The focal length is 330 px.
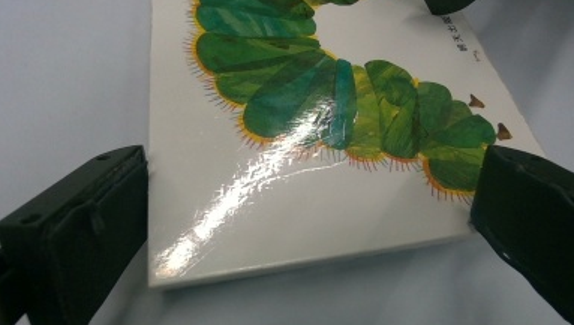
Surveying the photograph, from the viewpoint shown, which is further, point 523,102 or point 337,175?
point 523,102

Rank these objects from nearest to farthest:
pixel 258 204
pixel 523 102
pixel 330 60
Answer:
pixel 258 204
pixel 330 60
pixel 523 102

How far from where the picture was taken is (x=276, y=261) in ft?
0.28

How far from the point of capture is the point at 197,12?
120mm

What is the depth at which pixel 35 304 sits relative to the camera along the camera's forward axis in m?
0.06

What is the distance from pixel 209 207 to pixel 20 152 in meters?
0.07

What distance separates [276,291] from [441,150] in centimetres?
6.9

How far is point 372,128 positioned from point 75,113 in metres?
0.10

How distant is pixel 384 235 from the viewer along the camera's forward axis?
0.301ft

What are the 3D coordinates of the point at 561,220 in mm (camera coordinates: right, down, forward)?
(52, 11, 61)

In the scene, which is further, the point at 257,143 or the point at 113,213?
the point at 257,143

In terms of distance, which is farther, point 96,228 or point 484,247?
point 484,247

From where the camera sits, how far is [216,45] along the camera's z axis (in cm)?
11.4

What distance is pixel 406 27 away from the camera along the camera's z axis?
0.13 metres

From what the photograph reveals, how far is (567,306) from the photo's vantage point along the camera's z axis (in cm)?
6.0

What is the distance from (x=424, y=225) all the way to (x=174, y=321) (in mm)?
76

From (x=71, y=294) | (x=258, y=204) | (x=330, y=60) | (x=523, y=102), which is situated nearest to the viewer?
(x=71, y=294)

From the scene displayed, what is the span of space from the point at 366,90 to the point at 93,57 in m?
0.10

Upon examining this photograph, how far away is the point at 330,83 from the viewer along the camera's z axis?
11.3 cm

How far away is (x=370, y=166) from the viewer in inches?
3.94

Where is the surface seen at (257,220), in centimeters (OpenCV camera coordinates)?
(-0.8, 1.6, 9.0)

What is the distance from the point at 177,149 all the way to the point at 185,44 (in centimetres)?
4.1

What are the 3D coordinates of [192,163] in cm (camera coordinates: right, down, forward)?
(-2.7, 0.0, 9.5)
